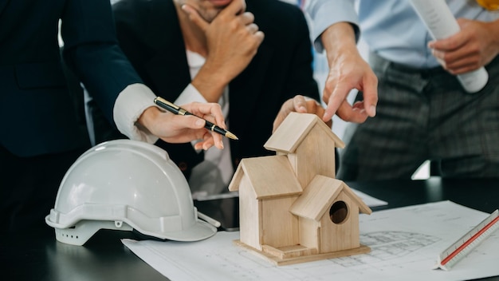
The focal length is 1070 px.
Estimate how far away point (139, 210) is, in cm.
163.7
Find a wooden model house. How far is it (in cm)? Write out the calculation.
Position in the image: (297, 197)
Endpoints: (288, 116), (307, 259)
Apparent span = sqrt((307 - 288)**2 + (259 - 116)**2) = 144 px
Real span ~ 21.6 cm
Distance from the camera = focal length * real span / apparent span = 1070 * 21.6 / 144 = 160.5 cm
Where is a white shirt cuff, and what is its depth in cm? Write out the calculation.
Position in the image: (133, 112)
Endpoints: (132, 84), (135, 140)
Apparent span = sqrt((135 - 132)**2 + (140 - 84)**2) = 56 px
Real span ~ 9.7 cm
Distance from the camera = focal length * real span / apparent span = 1070 * 9.7 / 56 = 185.3 cm
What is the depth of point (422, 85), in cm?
236.6
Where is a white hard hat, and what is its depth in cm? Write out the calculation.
Position in the image: (125, 195)
Endpoints: (58, 192), (192, 200)
Apparent span = sqrt((192 - 58)**2 + (200 - 192)**2) = 134 px
Real span ~ 20.7 cm
Distance from the camera = focal length * real span / apparent span = 1070 * 20.7 / 134 = 165.3 cm
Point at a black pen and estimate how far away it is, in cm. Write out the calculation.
Position in the image: (184, 112)
Endpoints: (154, 99), (238, 139)
Apparent span = sqrt((238 - 154)**2 + (139 - 99)**2) = 93 px
Real span ~ 15.1 cm
Distance from the camera = focal length * real span / apparent span = 1070 * 15.1 / 93 = 173.7 cm
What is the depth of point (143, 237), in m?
1.667
